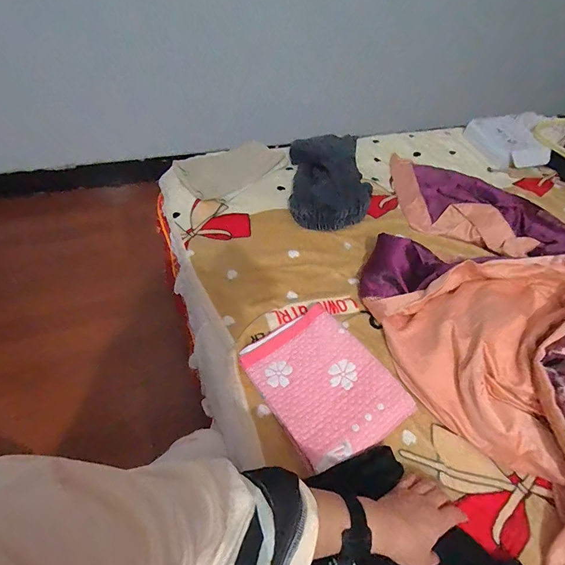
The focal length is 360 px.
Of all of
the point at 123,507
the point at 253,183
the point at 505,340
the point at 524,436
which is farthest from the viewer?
the point at 253,183

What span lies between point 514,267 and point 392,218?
0.360 meters

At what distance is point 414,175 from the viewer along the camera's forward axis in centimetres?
104.1

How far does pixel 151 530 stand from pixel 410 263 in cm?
65.2

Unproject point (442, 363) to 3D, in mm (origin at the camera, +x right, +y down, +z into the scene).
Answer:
(268, 136, 607)

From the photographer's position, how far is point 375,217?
0.944 metres

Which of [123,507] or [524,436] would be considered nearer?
[123,507]

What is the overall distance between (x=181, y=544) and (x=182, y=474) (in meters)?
0.066

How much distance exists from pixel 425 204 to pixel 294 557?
0.849 metres

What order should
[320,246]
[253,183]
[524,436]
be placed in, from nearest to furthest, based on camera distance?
1. [524,436]
2. [320,246]
3. [253,183]

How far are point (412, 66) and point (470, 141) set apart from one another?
121.9cm

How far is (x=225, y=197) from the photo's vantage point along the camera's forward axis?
36.71 inches

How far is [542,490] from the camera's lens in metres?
0.542

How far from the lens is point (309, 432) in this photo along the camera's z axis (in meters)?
0.559

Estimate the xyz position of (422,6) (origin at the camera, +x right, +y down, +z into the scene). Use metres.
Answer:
(0.700, -1.379, 1.819)

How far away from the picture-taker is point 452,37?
217.4 cm

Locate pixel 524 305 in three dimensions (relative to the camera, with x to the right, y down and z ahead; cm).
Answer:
(42.0, 4.0, 63.0)

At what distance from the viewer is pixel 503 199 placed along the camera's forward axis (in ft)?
2.979

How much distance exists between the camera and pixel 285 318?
698 millimetres

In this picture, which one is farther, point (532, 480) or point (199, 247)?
point (199, 247)

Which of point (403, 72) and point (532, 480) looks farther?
point (403, 72)

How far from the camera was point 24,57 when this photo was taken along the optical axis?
749mm

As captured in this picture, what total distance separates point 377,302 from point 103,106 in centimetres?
121.0
